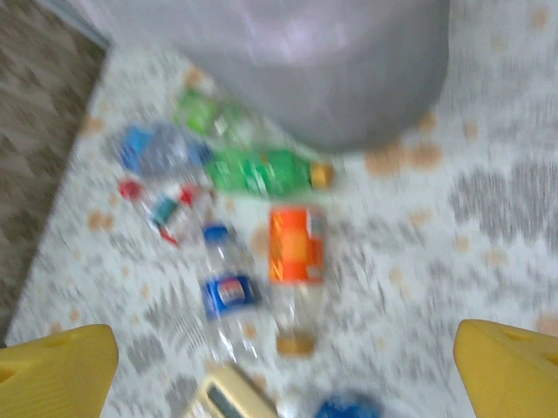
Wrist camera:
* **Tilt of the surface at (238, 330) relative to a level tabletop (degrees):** 0
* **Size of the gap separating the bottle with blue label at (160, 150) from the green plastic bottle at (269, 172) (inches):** 0.9
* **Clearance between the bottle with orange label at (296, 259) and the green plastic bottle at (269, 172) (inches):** 1.0
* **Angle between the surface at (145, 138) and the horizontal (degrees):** 6
